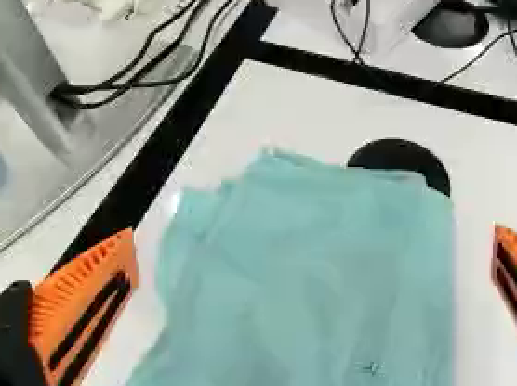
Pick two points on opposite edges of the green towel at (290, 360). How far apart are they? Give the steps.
Physical size: about 18.1 cm
Edge pixels: (157, 344), (450, 381)
Size in pixels = sqrt((450 - 157)^2 + (381 - 344)^2) = 295 px
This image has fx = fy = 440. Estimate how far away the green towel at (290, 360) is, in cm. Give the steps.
Distance = focal length * physical size / size in pixels = 440 * 18.1 / 295 = 27.0 cm
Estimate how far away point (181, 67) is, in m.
0.482
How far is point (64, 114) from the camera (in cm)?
39.8
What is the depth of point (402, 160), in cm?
37.2
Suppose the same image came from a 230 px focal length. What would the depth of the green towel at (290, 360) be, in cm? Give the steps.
Distance = focal length * physical size / size in pixels = 230 * 18.1 / 295 = 14.1 cm
